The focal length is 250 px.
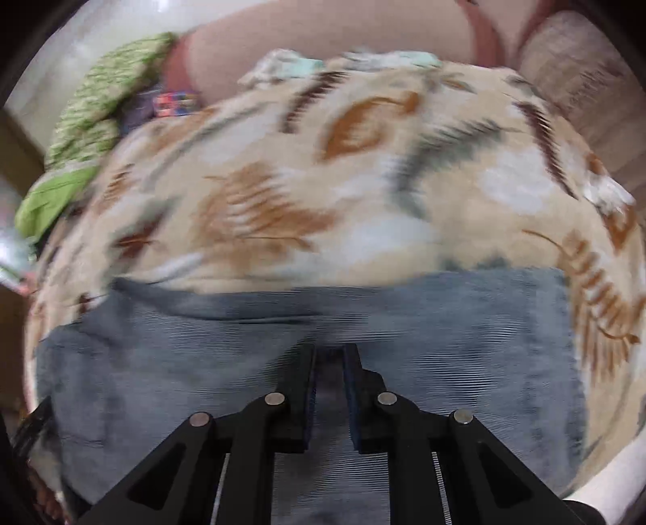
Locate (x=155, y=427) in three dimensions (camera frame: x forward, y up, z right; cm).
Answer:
(12.7, -10.6, -12.7)

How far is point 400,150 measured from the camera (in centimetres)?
21.1

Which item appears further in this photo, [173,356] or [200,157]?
[200,157]

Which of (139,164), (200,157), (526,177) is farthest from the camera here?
(139,164)

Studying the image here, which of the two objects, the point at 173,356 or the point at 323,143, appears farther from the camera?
the point at 323,143

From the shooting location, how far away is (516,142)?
197 mm

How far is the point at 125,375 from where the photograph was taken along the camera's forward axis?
146 mm

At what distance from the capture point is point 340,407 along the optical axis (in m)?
0.12

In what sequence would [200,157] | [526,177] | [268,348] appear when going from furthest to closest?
[200,157] → [526,177] → [268,348]

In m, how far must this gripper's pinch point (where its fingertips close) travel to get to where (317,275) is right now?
0.06

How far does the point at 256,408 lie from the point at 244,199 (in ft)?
0.67

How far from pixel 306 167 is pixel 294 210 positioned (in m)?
0.06

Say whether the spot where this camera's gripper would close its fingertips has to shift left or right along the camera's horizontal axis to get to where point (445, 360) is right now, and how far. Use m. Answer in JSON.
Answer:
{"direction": "right", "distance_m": 0.063}

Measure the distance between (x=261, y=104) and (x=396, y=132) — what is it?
230 millimetres

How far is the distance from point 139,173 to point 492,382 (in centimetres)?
53.0

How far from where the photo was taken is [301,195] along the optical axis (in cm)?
21.1

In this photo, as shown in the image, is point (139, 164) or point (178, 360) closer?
point (178, 360)

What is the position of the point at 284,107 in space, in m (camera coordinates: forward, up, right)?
(0.284, 0.253, -0.062)

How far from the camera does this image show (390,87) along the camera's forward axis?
0.27 metres

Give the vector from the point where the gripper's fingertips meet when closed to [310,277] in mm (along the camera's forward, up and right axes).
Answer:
(46, 41, -14)

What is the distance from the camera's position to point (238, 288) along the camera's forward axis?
0.585 feet

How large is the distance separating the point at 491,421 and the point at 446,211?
154mm

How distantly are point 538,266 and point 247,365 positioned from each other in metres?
0.23

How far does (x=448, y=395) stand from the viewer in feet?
0.36

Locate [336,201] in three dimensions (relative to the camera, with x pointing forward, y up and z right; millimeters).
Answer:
(200, 70, 7)

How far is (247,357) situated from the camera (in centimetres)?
14.2

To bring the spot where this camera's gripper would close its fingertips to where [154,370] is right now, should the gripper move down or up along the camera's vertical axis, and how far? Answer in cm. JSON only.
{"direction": "down", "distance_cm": 2.9}
